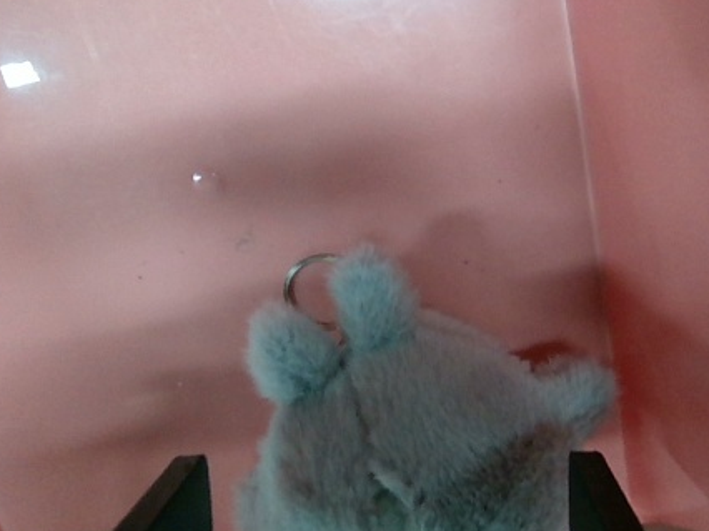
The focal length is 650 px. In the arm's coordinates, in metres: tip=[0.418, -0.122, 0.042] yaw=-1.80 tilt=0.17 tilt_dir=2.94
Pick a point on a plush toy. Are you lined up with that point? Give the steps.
Plush toy: pixel (403, 496)
Going straight down, the gripper lands at: (389, 468)
Offset right in the picture ≈ 0.004 m
Offset up in the picture ≈ 0.007 m, ignoring height (the point only appears below the landing spot because of the viewpoint)
Picture right, in the arm's axes = (cos(yaw), sin(yaw)) = (cos(-1.80), sin(-1.80)) = (-0.227, -0.974)
Picture up, in the arm's axes = (-sin(yaw), cos(yaw)) = (0.974, -0.227)
Move = offset right * picture right + offset up * picture up = 0.004 * (-0.227, -0.974) + 0.007 * (0.974, -0.227) = (0.006, -0.005) m
Goal = tip + move = (0.418, -0.122) + (0.006, -0.005) = (0.424, -0.127) m
Length of the move = sqrt(0.006^2 + (-0.005)^2) = 0.008 m
Lined up (within 0.02 m)? 0.008 < 0.02, so yes
